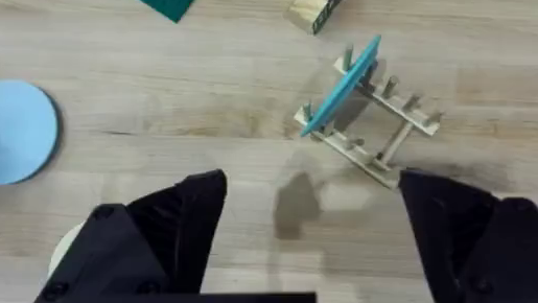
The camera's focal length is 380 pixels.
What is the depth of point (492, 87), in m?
0.410
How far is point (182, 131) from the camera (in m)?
0.414
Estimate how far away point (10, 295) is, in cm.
39.7
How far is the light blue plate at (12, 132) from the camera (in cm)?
42.1
